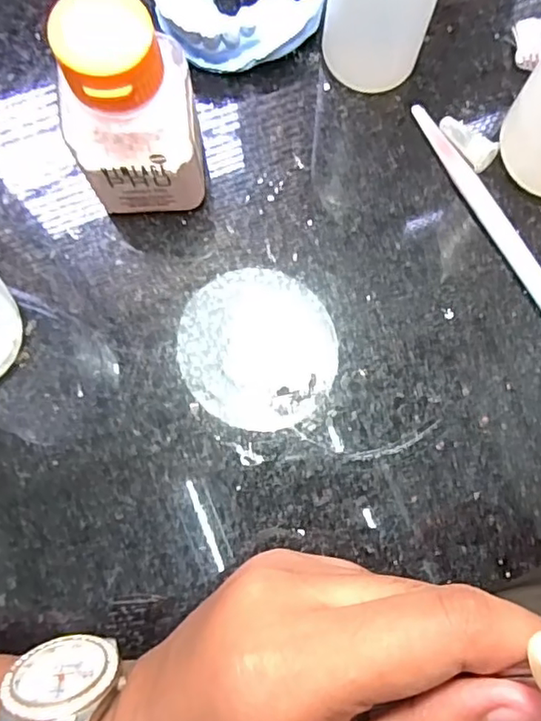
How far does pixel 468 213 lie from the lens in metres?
0.238

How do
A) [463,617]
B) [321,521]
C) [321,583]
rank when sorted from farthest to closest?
[321,521], [321,583], [463,617]

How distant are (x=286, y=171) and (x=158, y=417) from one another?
0.365 ft

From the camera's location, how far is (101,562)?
0.691 feet

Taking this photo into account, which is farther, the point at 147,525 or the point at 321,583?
the point at 147,525

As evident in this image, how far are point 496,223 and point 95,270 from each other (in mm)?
161

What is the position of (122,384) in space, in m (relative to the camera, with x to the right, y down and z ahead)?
(-0.055, 0.010, 0.225)

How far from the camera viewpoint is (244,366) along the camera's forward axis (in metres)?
0.226

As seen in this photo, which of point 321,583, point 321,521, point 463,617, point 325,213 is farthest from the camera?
point 325,213

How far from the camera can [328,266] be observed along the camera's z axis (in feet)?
0.770

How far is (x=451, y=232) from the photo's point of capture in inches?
9.32

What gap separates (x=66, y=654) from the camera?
0.546ft

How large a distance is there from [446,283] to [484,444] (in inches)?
2.61

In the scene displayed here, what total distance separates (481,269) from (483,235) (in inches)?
0.57

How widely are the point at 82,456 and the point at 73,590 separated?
4.8 cm

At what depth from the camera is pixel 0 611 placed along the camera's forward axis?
0.207 meters

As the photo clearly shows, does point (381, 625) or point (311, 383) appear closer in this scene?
point (381, 625)

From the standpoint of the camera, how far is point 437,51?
25.5 centimetres

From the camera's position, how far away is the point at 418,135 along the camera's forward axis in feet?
0.805

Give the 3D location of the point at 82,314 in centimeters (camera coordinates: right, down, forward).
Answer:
(-7.0, -1.7, 23.0)

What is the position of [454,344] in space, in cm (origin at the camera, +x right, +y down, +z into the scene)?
(7.3, -0.6, 22.8)

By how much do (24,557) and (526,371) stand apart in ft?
0.658

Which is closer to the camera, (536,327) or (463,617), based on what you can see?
(463,617)
